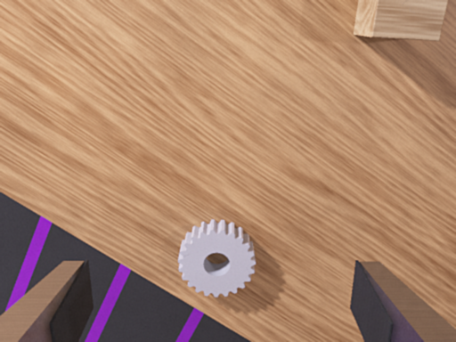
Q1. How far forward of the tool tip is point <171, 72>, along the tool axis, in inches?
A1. 4.3 in

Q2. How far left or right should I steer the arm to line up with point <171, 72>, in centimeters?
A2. 2.5 cm left

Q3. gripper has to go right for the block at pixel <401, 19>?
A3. yes

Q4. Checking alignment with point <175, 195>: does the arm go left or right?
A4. left

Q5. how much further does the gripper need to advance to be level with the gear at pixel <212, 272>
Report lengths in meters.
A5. 0.100 m

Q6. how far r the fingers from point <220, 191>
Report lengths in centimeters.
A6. 11.0 cm

